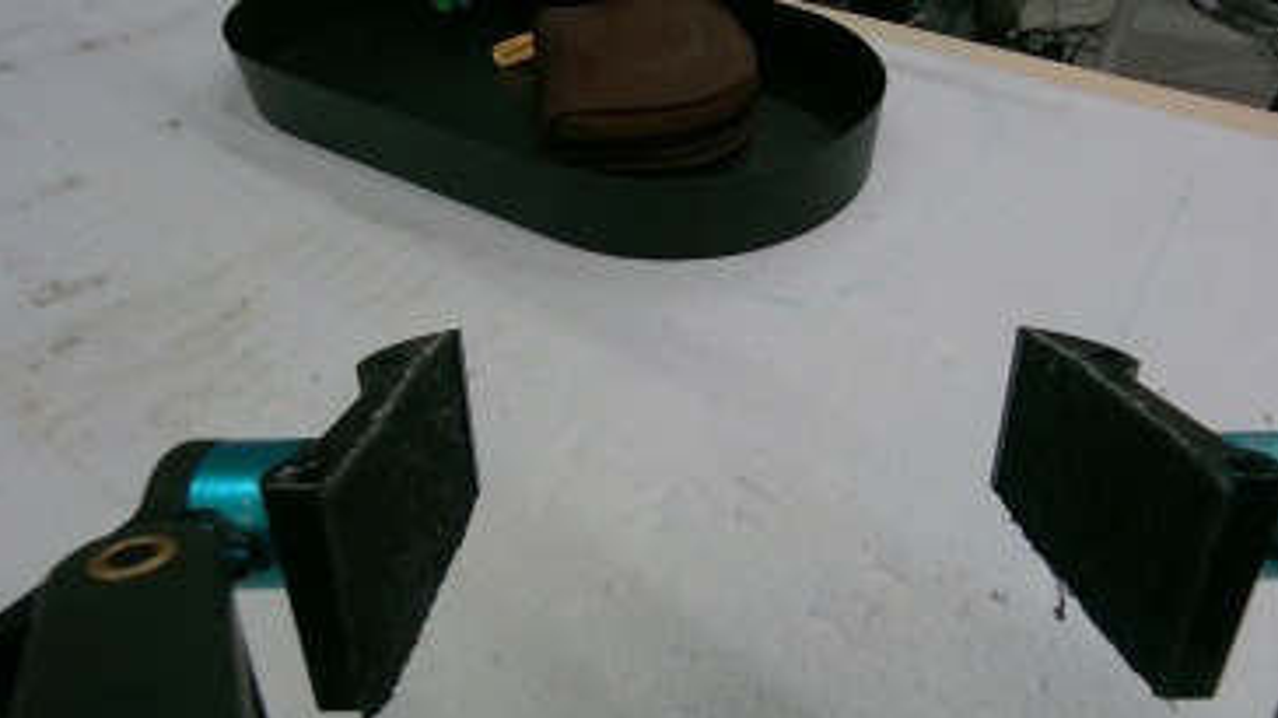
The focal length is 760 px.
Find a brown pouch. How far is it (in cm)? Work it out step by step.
Location: (646, 61)
Opposite edges: (544, 85), (754, 85)
Apparent size = 754 - 544 = 210 px
Real size ≈ 7.8 cm
Depth = focal length × real size / apparent size = 760 × 7.8 / 210 = 28.2 cm
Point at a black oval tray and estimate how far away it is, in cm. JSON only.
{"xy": [372, 78], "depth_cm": 34.9}
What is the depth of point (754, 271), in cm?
24.7
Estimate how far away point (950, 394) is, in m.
0.208
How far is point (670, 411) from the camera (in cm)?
20.6
